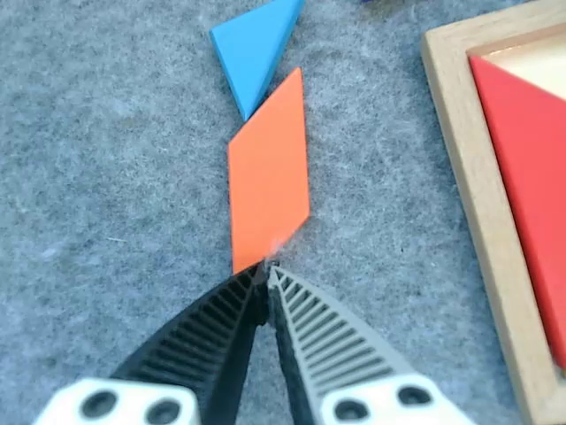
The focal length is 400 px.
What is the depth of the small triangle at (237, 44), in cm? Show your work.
Actual size ≈ 2.5 cm
Opposite edges: (209, 33), (279, 62)
Size in the image = √((279 − 209)² + (62 − 33)²) = 76 px
Depth = focal length × actual size / size in the image = 400 × 2.5 / 76 = 13.2 cm
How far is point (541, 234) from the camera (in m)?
0.114
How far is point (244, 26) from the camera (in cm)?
13.0
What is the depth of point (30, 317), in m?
0.139
